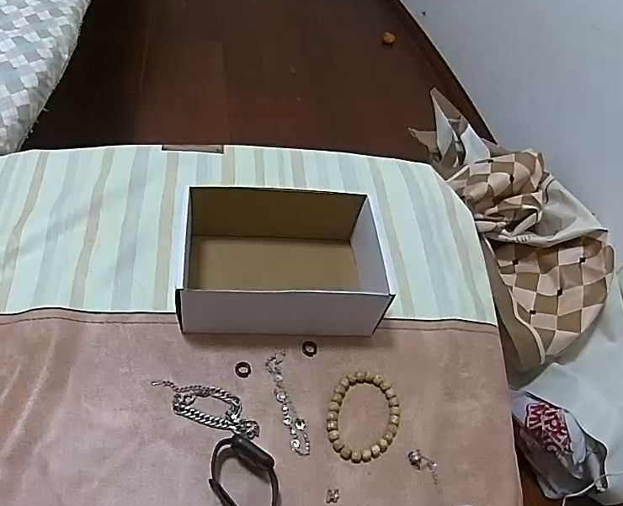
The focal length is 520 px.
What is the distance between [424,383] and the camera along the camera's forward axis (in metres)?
0.464

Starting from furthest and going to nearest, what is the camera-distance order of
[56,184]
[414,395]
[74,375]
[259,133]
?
[259,133] → [56,184] → [414,395] → [74,375]

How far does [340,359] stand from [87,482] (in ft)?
0.804

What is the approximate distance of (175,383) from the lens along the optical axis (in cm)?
41.7

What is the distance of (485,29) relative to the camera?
1402mm

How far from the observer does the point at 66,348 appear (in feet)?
1.365

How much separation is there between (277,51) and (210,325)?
4.709ft

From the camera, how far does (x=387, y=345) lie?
0.482 m

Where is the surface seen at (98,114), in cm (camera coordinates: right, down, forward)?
(-56.8, -40.9, 132.4)

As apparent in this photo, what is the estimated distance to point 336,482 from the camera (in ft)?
1.279

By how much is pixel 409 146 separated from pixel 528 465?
0.910 meters

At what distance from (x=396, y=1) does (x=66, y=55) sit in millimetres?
1633

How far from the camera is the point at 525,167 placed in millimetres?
946

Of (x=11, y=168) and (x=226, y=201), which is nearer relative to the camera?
(x=226, y=201)

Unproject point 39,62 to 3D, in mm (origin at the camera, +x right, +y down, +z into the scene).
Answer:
(-414, -329, 712)

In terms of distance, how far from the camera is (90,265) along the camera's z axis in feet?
1.562

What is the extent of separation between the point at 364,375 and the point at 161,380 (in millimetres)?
179

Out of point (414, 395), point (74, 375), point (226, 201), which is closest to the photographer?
point (74, 375)

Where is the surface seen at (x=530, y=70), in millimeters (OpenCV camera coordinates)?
(579, -494, 1210)

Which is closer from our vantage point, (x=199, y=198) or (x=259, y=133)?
(x=199, y=198)

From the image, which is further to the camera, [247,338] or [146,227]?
[146,227]

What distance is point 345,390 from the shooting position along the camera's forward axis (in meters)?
0.443

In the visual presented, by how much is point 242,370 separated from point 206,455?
84mm
